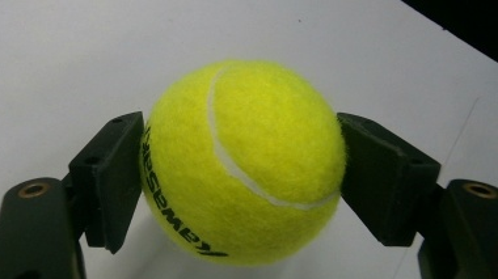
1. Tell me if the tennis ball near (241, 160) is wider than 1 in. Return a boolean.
True
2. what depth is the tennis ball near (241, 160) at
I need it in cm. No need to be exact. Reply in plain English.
The tennis ball near (241, 160) has a depth from the camera of 8 cm.
